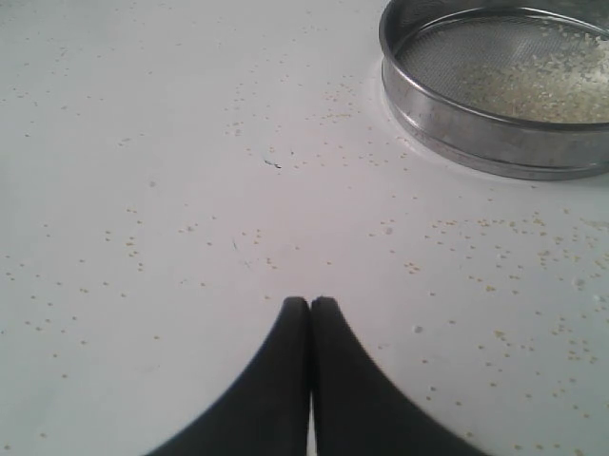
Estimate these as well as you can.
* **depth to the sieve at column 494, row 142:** 28 centimetres
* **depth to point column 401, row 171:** 31 centimetres
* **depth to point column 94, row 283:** 27 centimetres
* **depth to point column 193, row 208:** 30 centimetres
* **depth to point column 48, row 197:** 32 centimetres
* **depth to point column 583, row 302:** 24 centimetres
